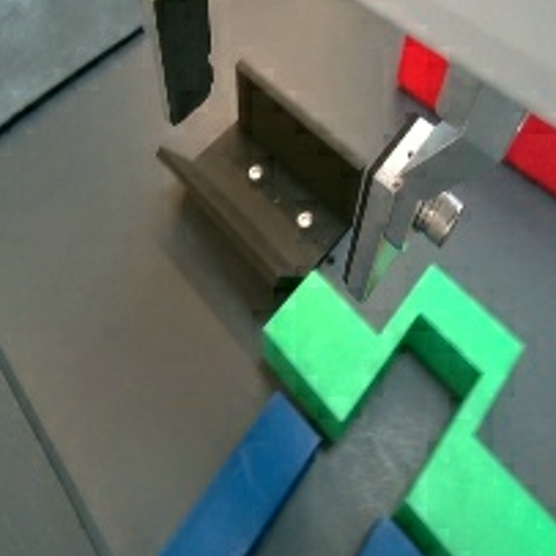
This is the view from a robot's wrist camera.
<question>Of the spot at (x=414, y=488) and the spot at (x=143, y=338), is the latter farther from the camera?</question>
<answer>yes</answer>
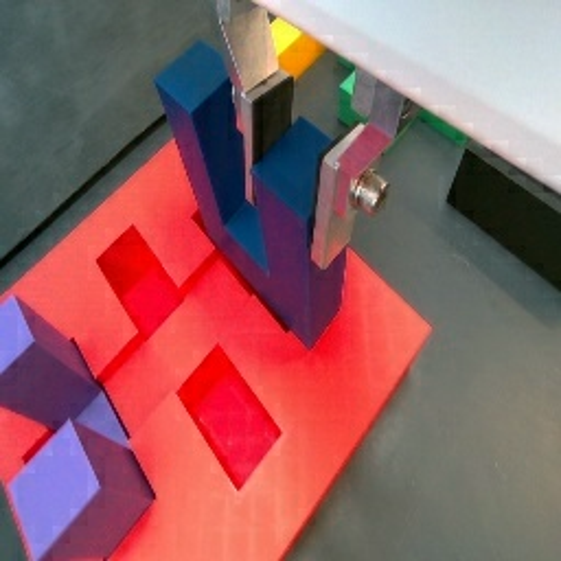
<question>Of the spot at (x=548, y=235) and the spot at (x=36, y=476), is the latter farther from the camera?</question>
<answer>no</answer>
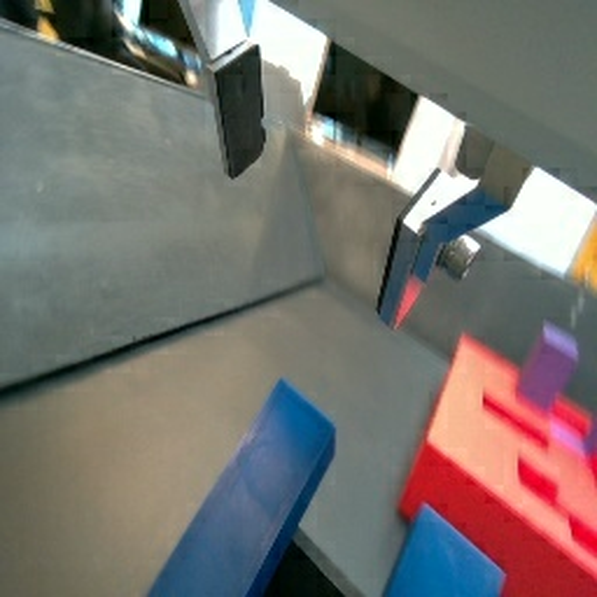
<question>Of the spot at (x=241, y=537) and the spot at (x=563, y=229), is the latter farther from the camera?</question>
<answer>yes</answer>
